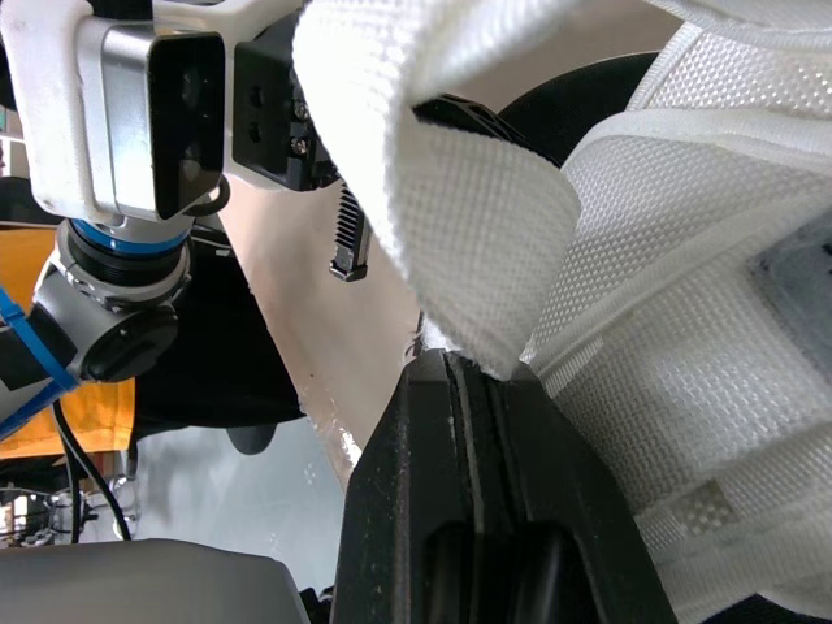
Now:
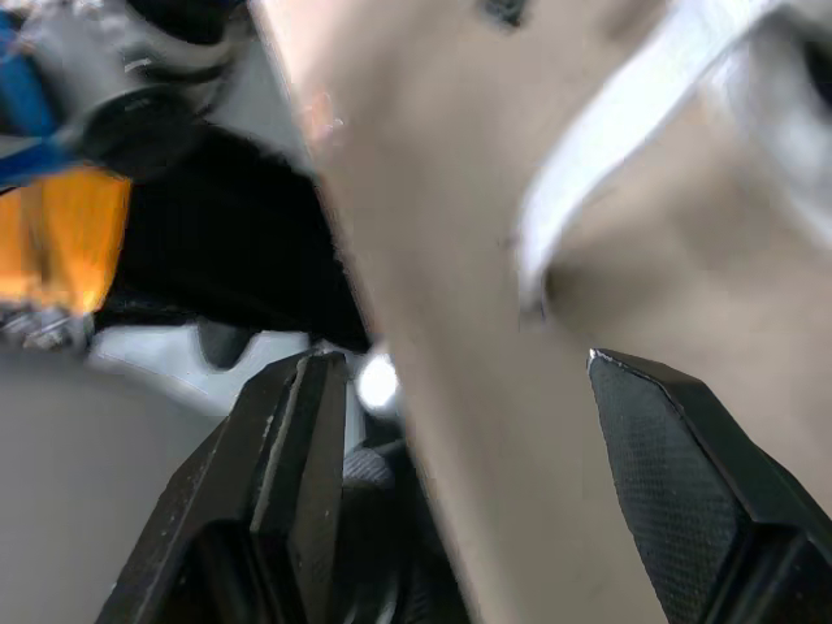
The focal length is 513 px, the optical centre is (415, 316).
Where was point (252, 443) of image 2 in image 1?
on the gripper
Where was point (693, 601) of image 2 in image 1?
on the gripper
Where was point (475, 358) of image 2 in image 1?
hidden
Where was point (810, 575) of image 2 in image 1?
on the gripper
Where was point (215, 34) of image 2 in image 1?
[166, 268]
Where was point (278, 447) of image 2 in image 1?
on the gripper
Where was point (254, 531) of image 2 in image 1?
on the gripper
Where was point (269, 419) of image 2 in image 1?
on the gripper
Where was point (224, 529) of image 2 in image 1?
on the gripper
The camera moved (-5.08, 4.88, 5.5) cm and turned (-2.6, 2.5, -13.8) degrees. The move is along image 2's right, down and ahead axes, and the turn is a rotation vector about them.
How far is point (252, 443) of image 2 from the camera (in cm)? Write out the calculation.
Same point in image 1: it moves with the camera, so can't triangulate
Depth ≈ 6.5 cm
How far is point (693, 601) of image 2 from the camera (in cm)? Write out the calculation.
Same point in image 1: it moves with the camera, so can't triangulate
Depth ≈ 6.7 cm
